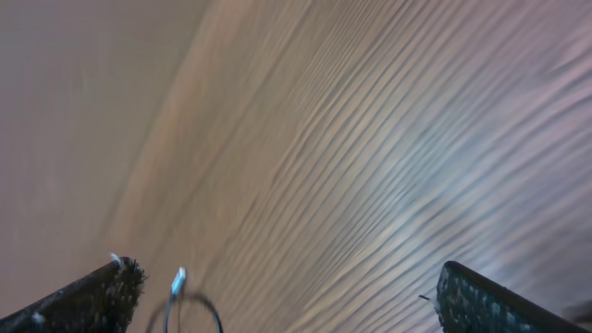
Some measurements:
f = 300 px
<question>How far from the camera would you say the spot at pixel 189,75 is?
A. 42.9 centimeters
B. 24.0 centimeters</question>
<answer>A</answer>
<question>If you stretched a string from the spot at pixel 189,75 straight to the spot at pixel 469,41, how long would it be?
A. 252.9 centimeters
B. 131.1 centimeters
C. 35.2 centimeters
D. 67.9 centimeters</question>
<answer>C</answer>
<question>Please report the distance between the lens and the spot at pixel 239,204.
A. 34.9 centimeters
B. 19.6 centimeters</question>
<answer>A</answer>
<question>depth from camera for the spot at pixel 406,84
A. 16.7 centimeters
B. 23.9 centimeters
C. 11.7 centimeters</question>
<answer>B</answer>
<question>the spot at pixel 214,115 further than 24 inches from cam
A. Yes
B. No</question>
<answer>B</answer>
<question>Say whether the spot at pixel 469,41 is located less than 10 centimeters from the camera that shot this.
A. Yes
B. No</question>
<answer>B</answer>
